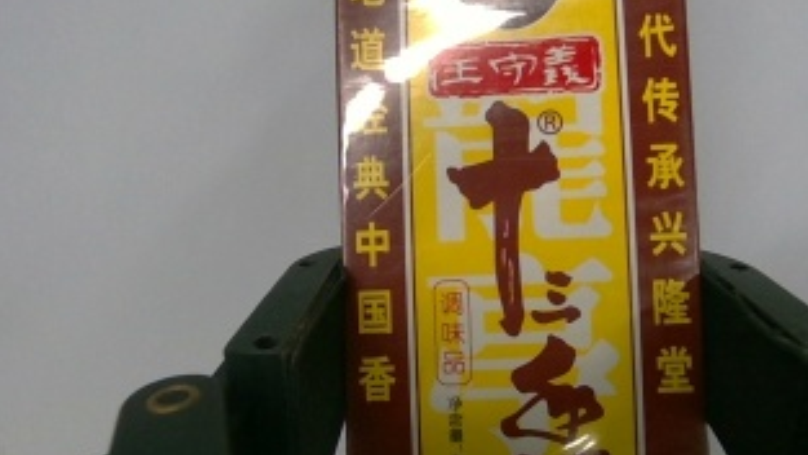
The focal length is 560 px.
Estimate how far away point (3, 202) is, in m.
0.18
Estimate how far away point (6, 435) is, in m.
0.17
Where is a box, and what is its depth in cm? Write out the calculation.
Position in the image: (522, 241)
Endpoints: (344, 222), (695, 213)
Size in pixels = sqrt((695 - 344)**2 + (222 - 213)**2) = 351 px
Actual size ~ 5.2 cm
Distance = focal length * actual size / size in pixels = 560 * 5.2 / 351 = 8.3 cm
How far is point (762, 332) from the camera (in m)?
0.07
